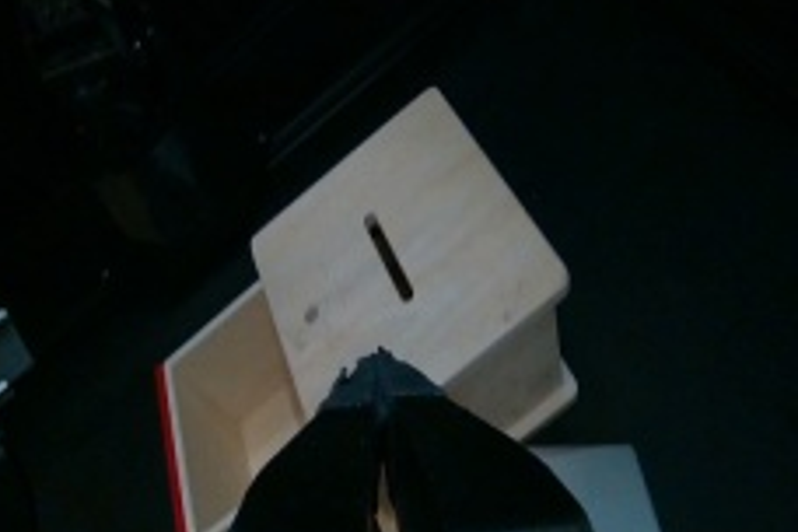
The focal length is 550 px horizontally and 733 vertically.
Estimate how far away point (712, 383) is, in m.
0.340
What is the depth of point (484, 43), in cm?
52.0
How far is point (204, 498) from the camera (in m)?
0.351
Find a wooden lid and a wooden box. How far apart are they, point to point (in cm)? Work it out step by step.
Wooden lid: at (477, 267), depth: about 30.5 cm
Wooden box: at (414, 246), depth: about 32.5 cm
Gap in the image plane: about 3.4 cm
Depth gap = 32.5 - 30.5 = 2.0 cm
Distance = sqrt(gap in the image plane^2 + depth gap^2) = sqrt(3.4^2 + 2.0^2) = 3.9 cm
